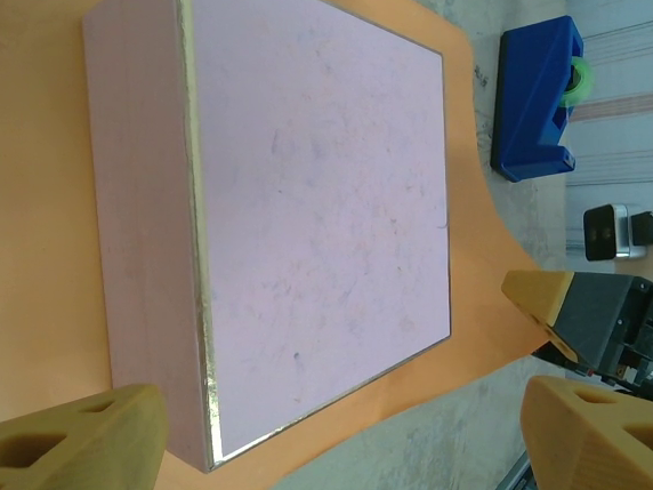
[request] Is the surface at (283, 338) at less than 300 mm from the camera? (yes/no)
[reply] Yes.
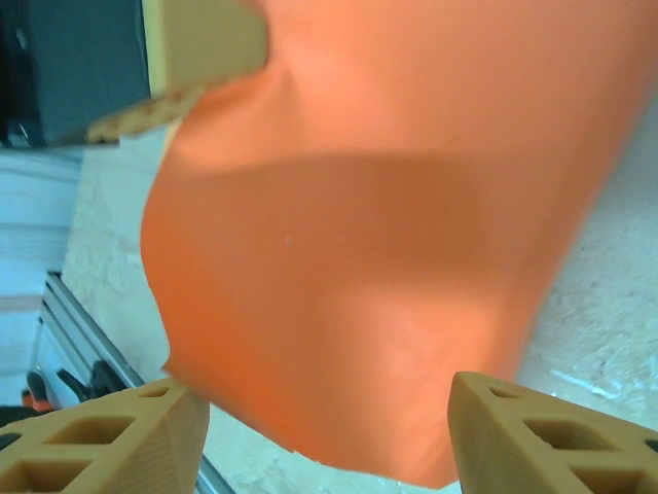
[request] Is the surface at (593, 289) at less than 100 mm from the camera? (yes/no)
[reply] No.
